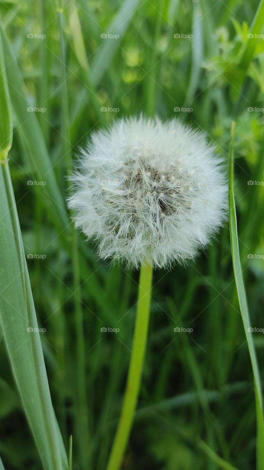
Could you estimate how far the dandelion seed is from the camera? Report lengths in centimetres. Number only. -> 12.9
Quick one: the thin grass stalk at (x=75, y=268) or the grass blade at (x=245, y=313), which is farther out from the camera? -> thin grass stalk
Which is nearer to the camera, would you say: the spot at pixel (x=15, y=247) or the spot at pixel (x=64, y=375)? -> spot at pixel (x=15, y=247)
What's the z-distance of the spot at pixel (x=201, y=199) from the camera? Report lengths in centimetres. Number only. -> 13.6
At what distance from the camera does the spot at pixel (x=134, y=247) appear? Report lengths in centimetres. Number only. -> 13.0
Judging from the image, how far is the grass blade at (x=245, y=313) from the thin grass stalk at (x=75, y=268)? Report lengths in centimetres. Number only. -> 6.3
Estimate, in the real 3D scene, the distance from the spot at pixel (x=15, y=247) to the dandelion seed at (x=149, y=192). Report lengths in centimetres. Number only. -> 3.9
